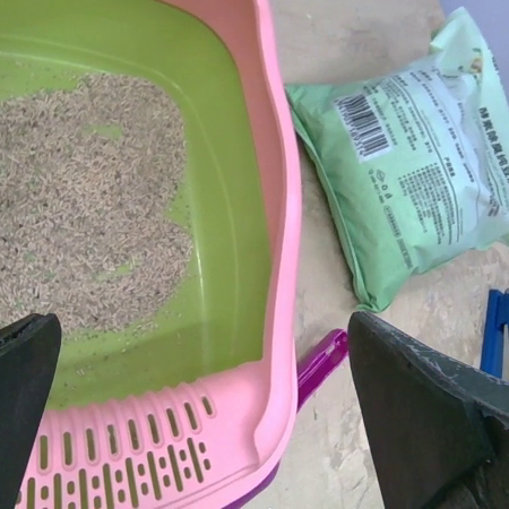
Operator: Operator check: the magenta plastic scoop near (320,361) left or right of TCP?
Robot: I'd say right.
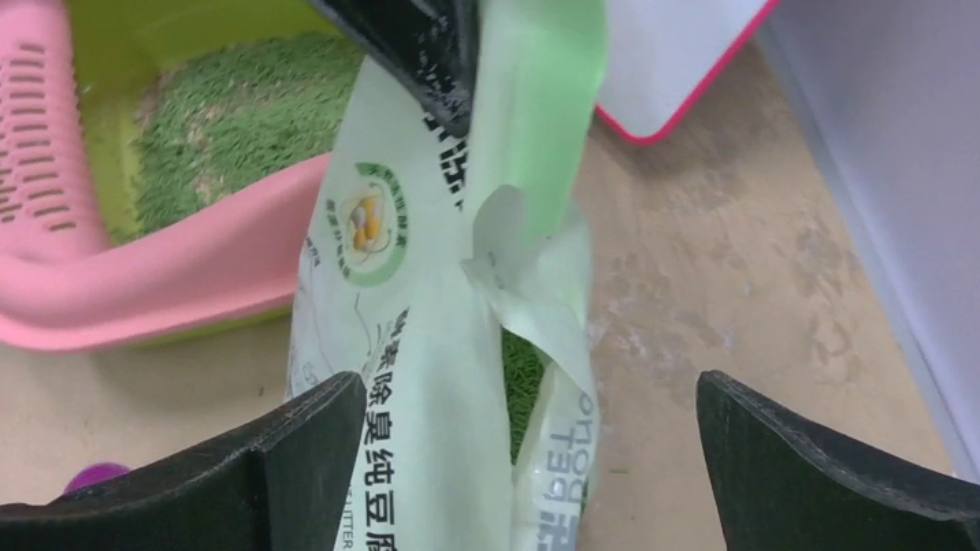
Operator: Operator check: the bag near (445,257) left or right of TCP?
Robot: I'd say left.
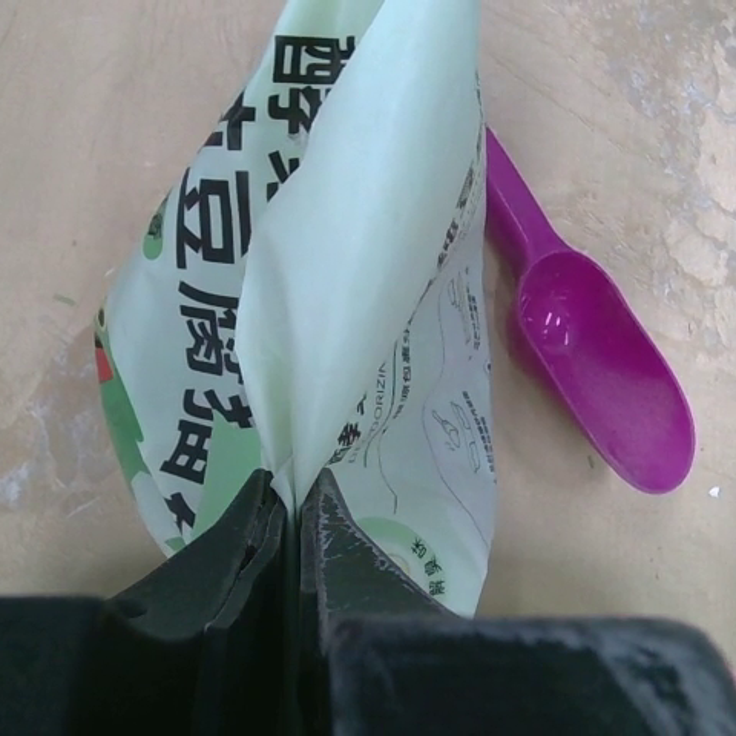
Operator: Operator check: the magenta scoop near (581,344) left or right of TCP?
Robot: I'd say right.
